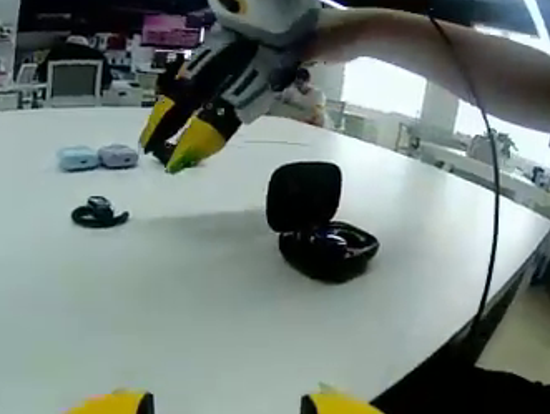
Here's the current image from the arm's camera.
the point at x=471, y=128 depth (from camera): 4.274 m.
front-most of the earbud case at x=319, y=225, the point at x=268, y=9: The point at x=268, y=9.
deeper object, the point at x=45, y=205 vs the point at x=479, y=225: The point at x=479, y=225.
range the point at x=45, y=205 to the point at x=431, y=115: 5.252 m.
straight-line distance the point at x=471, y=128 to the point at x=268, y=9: 5.000 m.
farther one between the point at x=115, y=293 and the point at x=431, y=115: The point at x=431, y=115.
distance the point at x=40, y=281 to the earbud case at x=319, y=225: 0.210 m.
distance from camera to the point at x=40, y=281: 0.171 m.
